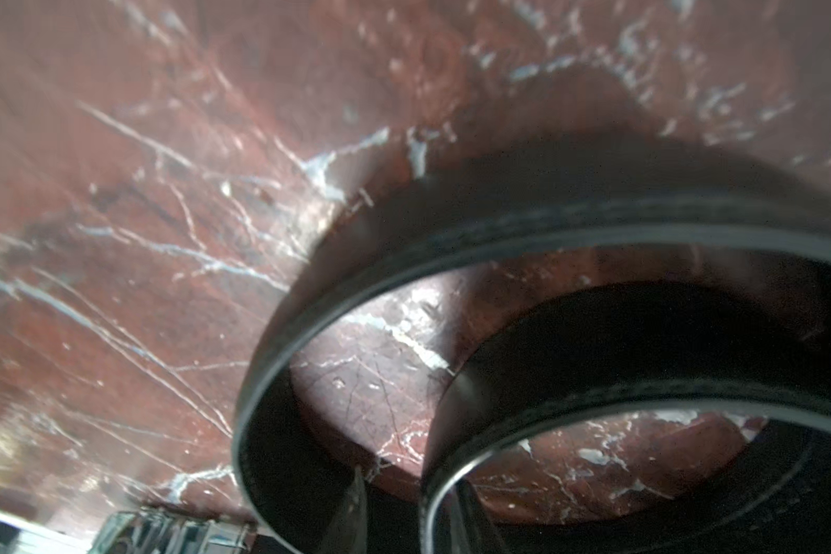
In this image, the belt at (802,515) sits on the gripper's right.
